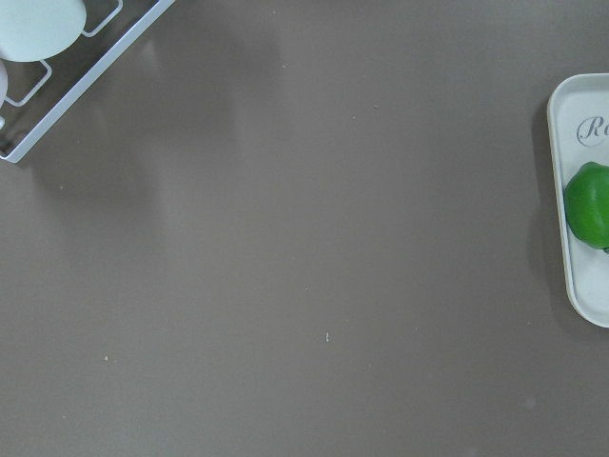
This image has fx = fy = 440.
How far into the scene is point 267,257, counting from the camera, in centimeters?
Roughly 38.1cm

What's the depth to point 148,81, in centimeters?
Roughly 39.4cm

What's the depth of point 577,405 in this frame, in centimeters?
Roughly 37.3cm

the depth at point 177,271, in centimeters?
Roughly 37.9cm

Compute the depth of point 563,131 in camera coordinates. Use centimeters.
Roughly 39.3cm

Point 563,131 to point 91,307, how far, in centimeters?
Roughly 43.9cm

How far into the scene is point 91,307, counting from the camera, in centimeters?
Roughly 37.5cm

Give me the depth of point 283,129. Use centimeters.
Roughly 39.2cm

